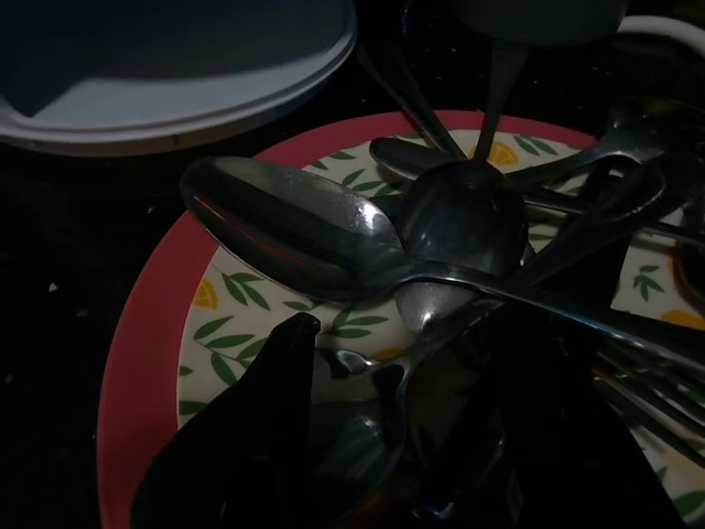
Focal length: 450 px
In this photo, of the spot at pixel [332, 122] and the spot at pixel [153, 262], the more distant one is the spot at pixel [332, 122].
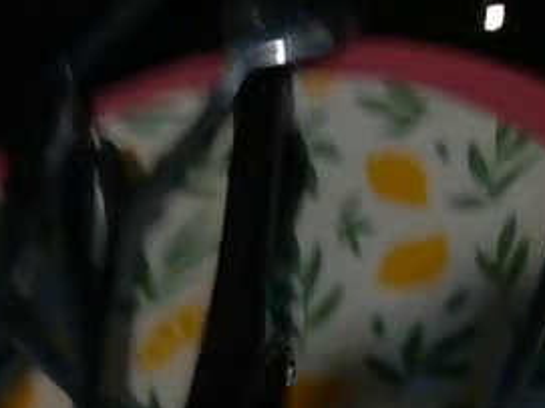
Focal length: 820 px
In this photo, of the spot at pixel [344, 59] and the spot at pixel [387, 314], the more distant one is the spot at pixel [344, 59].
